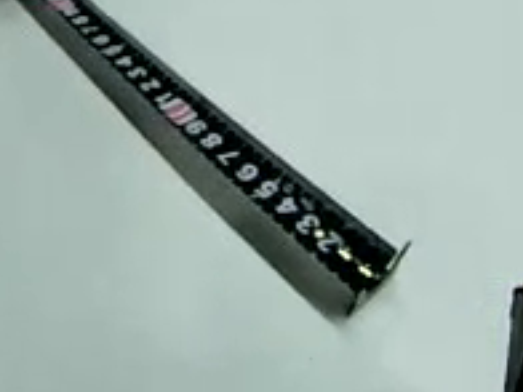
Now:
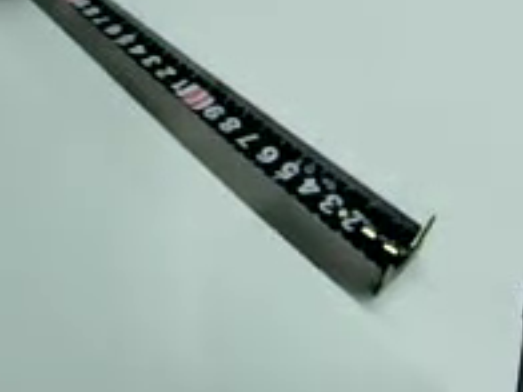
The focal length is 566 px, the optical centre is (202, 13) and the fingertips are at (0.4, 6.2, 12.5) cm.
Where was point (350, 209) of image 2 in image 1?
[327, 230]
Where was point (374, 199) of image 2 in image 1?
[351, 220]
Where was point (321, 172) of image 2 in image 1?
[300, 191]
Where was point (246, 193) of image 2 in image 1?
[225, 210]
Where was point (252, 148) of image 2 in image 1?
[232, 165]
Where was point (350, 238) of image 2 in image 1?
[325, 260]
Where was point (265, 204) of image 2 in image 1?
[243, 221]
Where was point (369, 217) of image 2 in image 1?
[345, 238]
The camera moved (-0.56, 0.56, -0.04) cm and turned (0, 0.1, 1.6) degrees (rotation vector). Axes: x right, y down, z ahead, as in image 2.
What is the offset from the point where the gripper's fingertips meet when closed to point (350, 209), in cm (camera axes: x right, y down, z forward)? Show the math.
Match in image 1: (327, 230)
Lens distortion: too large to triangulate
Depth ≈ 16.8 cm
Right of the camera ≈ 4.7 cm
Down from the camera ≈ 6.2 cm
From the fingertips = (right, down, depth) - fingertips = (4.7, 6.2, 16.8) - (0.4, 6.2, 12.5) = (4.3, 0.0, 4.3) cm
Between the fingers? no
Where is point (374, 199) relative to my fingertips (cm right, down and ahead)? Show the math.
Match in image 1: (351, 220)
Lens distortion: large, but it has little effect on this depth
With the camera's turn undone = (351, 220) rotated by (0, -0.1, -1.6) degrees = (356, 216)
Parallax in x = 356 - 374 = -18 px
Pixels from centre = 356 - 202 = 154 px
Depth = (focal length × move right - pixels from centre × move ahead) / parallax = (566 × (-0.56) - 154 × (-0.04)) / (-18) = (-316.96 - (-6.16)) / (-18) = -310.8 / (-18) = 17.3 cm
Right of the camera ≈ 5.7 cm
Down from the camera ≈ 6.1 cm
From the fingertips = (right, down, depth) - fingertips = (5.7, 6.1, 17.3) - (0.4, 6.2, 12.5) = (5.3, -0.1, 4.8) cm
Between the fingers? no
